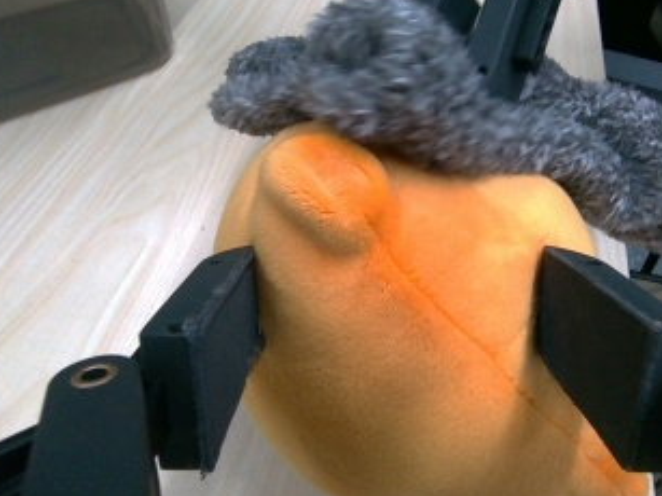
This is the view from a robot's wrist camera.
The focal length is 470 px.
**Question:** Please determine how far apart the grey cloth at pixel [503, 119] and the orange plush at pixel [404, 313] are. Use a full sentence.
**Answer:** The 3D distance between the grey cloth at pixel [503, 119] and the orange plush at pixel [404, 313] comes to 2.2 inches.

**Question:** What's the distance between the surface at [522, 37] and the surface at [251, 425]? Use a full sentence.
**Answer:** The surface at [522, 37] and the surface at [251, 425] are 6.3 inches apart.

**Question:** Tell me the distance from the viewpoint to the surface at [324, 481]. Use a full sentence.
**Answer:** The surface at [324, 481] appears at a camera distance of 3.9 inches.

